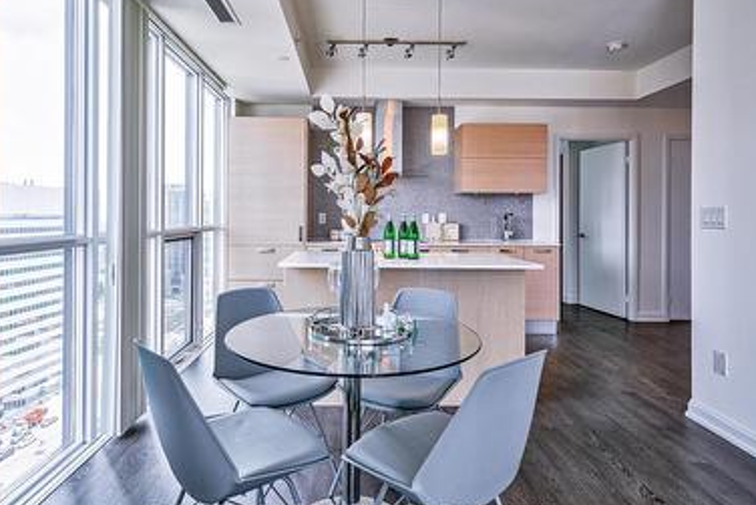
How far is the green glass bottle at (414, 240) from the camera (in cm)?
364.6
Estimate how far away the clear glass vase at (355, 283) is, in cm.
189.6
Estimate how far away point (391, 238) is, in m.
3.83
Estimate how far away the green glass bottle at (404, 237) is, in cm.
365.6
